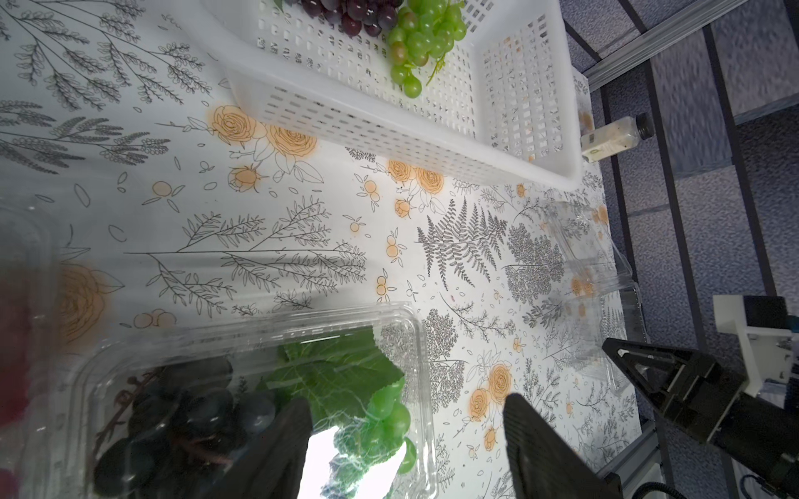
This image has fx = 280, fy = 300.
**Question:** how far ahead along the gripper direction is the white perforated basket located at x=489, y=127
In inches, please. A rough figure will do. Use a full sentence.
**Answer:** The gripper's remaining advance to be level with the white perforated basket located at x=489, y=127 is 13 in.

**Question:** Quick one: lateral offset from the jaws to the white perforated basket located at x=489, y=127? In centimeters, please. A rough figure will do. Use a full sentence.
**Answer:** In the left-right direction, the white perforated basket located at x=489, y=127 is displaced from the claw by 11 cm to the right.

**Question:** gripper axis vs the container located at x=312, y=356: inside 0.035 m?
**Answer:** no

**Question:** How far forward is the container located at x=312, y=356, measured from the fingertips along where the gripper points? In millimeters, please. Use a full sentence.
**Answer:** In the pointing direction, the distance still to close between the jaws and the container located at x=312, y=356 is 66 mm.

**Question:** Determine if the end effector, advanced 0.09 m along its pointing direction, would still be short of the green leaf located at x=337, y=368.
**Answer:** no

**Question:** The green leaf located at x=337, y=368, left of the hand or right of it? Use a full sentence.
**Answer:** In the photo, the green leaf located at x=337, y=368 is found to the left of the gripper.

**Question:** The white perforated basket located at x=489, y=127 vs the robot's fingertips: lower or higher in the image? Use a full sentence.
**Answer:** In the image, the white perforated basket located at x=489, y=127 appears higher than the robot's fingertips.

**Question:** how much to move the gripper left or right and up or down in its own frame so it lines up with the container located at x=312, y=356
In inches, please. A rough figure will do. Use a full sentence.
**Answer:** It's 2 in to the left and 2 in down in the gripper's frame.

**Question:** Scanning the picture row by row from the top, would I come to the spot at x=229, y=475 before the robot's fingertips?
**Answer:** No.

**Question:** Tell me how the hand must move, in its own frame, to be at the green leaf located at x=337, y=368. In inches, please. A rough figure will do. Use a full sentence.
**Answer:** It's 2 in to the left, 2 in down and 2 in forward in the gripper's frame.

